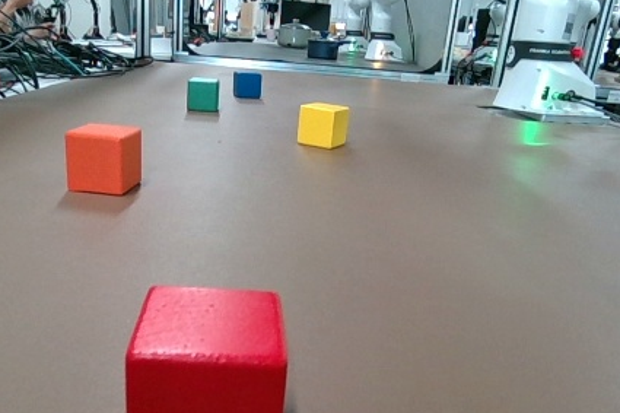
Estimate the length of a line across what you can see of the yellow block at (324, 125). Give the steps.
Actual size ≈ 6.6 cm
Endpoints: (297, 123), (348, 128)
Size in pixels = √((348 - 297)² + (128 - 123)²) = 51 px
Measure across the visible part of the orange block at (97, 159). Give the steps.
Actual size ≈ 6.2 cm
Endpoints: (66, 159), (142, 159)
Size in pixels = 142 - 66 = 76 px
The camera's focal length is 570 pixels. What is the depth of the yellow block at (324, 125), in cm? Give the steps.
Distance from the camera = focal length × actual size / size in pixels = 570 × 6.6 / 51 = 73.8 cm
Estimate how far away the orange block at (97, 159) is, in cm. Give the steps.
Distance from the camera = focal length × actual size / size in pixels = 570 × 6.2 / 76 = 46.5 cm
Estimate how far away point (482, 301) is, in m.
0.329
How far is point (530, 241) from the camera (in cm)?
43.4
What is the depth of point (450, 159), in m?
0.712
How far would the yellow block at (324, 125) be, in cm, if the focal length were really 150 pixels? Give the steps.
Distance from the camera = focal length × actual size / size in pixels = 150 × 6.6 / 51 = 19.4 cm
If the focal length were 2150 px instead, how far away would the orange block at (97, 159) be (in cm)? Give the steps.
Distance from the camera = focal length × actual size / size in pixels = 2150 × 6.2 / 76 = 175.4 cm
